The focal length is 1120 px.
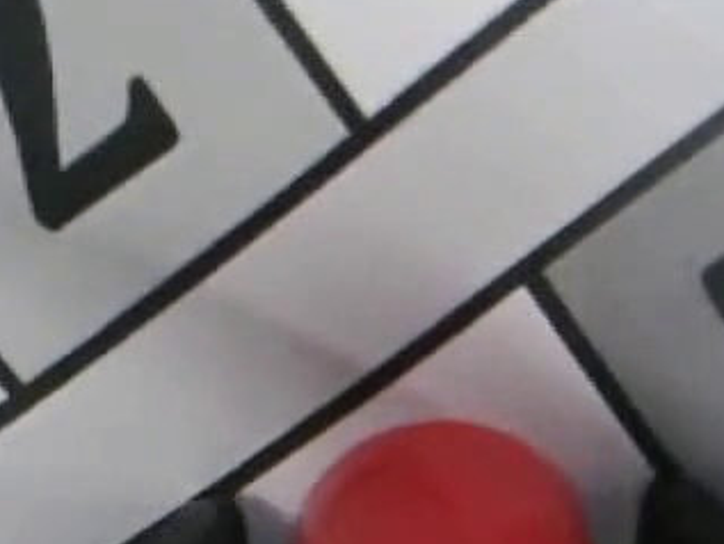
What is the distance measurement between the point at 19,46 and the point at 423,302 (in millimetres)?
48

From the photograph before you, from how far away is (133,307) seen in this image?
11.9 centimetres

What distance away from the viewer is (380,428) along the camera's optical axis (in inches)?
4.74

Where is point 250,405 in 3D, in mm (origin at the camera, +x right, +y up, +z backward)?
(-12, -14, -120)

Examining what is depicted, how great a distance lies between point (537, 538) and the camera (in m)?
0.10

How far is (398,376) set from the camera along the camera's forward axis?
0.12 metres

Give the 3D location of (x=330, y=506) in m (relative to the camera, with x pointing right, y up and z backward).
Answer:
(-0.003, -0.023, -0.112)

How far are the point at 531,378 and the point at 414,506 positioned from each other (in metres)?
0.02

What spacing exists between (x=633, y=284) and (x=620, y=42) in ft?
0.08

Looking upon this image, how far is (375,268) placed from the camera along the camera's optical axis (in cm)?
11.7

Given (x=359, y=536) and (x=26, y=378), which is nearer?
(x=359, y=536)

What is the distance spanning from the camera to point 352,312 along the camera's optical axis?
118 millimetres

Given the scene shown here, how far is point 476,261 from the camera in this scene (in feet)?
0.38

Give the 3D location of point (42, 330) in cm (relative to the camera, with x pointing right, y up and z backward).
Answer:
(-3.4, -0.6, -12.0)

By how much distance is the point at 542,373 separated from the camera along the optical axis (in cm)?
11.8

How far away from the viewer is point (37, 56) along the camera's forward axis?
0.11m

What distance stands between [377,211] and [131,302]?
0.03 meters
